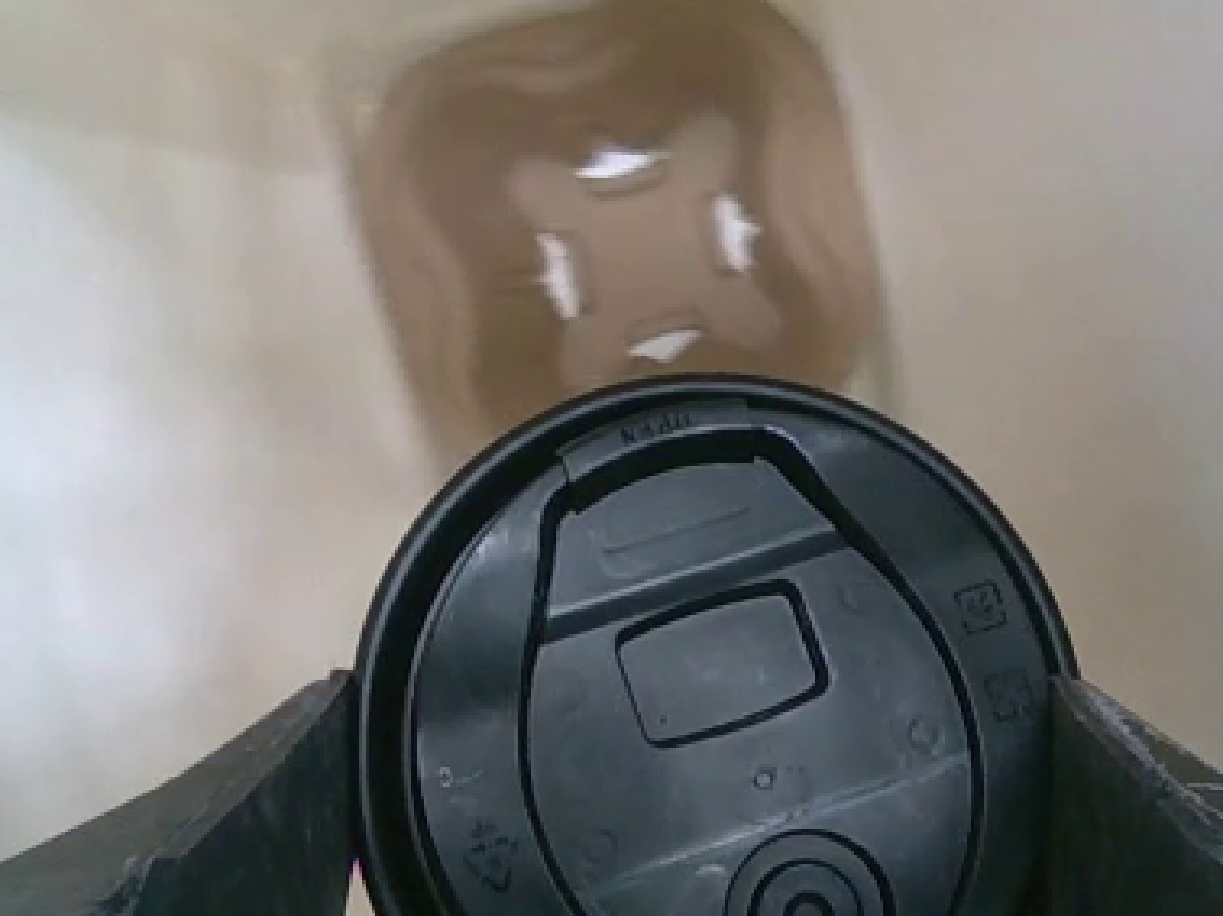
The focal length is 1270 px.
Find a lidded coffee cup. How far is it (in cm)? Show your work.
Location: (713, 752)
Edges: (356, 729), (1050, 783)
Size in pixels = sqrt((1050 - 356)^2 + (783 - 729)^2) = 696 px
Actual size: about 7.6 cm
Distance = focal length * actual size / size in pixels = 1270 * 7.6 / 696 = 13.9 cm
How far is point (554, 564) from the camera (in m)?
0.139
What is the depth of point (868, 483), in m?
0.143
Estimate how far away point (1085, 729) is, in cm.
13.0
